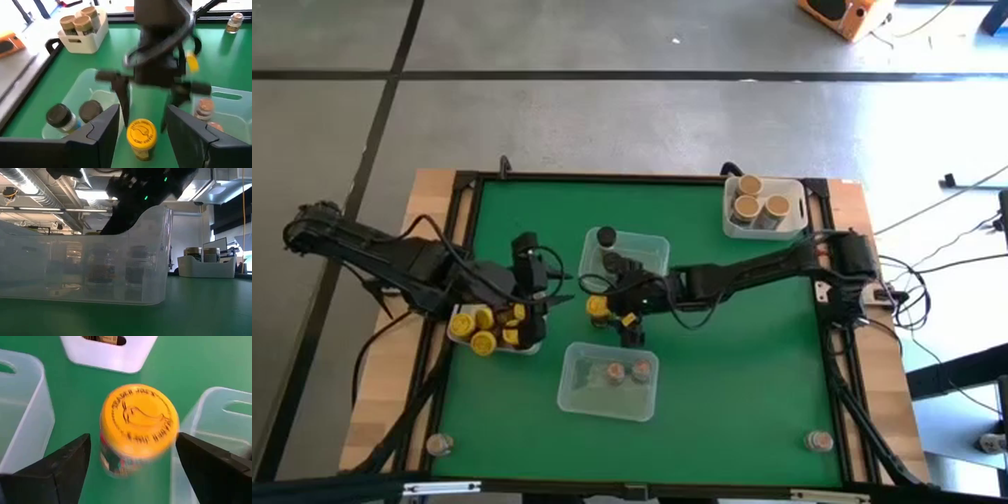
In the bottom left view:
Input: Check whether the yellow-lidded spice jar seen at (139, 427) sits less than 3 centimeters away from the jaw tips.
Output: yes
